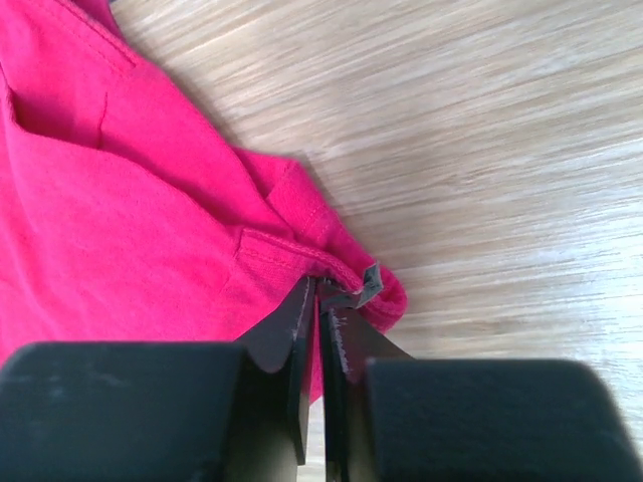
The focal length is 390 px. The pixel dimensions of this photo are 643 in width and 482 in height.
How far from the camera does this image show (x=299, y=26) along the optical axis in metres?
0.139

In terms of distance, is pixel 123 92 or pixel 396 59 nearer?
pixel 396 59

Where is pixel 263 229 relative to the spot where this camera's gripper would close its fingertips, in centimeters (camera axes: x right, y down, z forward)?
(-2.0, -2.2, 0.5)

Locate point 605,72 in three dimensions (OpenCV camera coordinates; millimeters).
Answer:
(80, -47, 110)

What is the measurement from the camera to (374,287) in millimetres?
138

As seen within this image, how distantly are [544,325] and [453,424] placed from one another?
117 millimetres

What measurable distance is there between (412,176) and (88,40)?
5.71 inches

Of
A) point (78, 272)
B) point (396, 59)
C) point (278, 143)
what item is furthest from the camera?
point (78, 272)

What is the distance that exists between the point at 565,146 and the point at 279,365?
0.106 metres

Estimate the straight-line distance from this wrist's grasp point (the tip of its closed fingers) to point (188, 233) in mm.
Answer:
59

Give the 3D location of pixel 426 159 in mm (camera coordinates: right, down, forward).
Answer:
(35, -27, 132)

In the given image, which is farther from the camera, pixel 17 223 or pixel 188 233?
pixel 17 223

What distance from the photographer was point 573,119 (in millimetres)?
115

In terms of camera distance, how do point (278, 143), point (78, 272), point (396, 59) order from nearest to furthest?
1. point (396, 59)
2. point (278, 143)
3. point (78, 272)

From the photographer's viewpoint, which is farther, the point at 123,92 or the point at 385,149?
the point at 123,92

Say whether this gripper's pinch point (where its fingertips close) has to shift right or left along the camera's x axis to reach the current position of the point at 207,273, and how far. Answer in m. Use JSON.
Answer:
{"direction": "left", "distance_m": 0.046}

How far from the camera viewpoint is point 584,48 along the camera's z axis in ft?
0.363

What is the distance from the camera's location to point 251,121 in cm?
15.3

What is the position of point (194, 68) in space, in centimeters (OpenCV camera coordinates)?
(-5.2, -6.9, 15.8)

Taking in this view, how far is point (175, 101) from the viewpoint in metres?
0.158

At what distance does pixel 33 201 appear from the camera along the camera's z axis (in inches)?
7.16

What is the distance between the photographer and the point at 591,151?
115 millimetres

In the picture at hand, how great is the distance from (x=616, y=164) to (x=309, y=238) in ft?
0.325

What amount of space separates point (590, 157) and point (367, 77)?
0.074 m

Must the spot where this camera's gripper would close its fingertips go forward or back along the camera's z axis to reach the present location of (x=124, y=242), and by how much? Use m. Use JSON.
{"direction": "forward", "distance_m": 0.026}

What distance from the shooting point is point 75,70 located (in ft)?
0.554

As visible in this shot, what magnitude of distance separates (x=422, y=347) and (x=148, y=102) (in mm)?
147
